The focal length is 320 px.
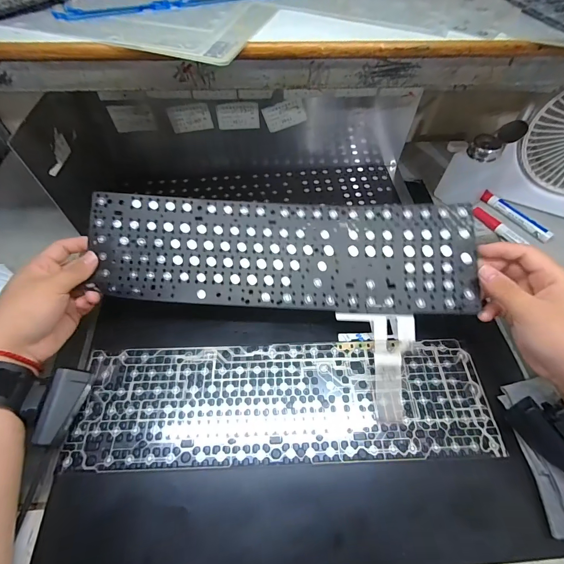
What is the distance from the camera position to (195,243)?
0.37 meters

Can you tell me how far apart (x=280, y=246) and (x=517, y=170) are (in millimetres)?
387

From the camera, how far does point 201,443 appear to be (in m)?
0.32

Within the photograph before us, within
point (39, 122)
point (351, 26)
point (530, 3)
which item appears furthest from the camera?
point (39, 122)

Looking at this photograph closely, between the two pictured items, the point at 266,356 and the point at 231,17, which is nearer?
the point at 231,17

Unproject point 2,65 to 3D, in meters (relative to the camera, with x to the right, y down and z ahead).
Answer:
(-0.224, -0.174, 0.259)

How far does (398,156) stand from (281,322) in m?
0.37

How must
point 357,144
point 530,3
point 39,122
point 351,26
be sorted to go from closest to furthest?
1. point 351,26
2. point 530,3
3. point 39,122
4. point 357,144

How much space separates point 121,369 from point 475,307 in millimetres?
382

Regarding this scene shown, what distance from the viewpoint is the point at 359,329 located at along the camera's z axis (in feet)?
1.25

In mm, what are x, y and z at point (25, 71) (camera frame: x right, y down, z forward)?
(-209, -172, 263)

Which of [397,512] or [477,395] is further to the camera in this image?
[477,395]

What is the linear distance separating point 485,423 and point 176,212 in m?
0.40

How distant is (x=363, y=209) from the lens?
14.71 inches

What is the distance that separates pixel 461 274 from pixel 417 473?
0.657 feet

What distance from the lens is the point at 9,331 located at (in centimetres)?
30.5

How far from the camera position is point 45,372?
1.098 ft

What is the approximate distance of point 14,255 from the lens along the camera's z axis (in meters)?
0.47

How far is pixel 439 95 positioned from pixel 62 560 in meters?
0.81

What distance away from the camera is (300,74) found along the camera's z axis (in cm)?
26.9

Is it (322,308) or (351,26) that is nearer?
(351,26)

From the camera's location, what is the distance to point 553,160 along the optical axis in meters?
0.45

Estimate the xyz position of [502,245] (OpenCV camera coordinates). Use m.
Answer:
(0.221, -0.037, 0.319)
